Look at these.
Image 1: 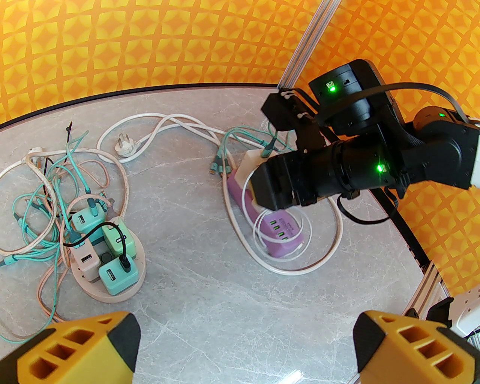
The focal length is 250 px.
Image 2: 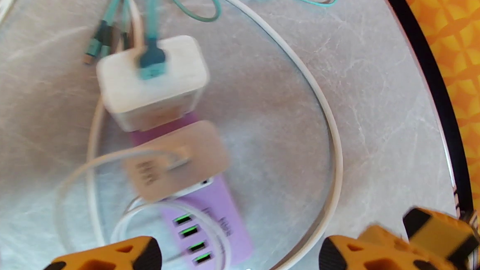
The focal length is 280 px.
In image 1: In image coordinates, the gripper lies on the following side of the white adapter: right.
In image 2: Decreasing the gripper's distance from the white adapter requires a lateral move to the left.
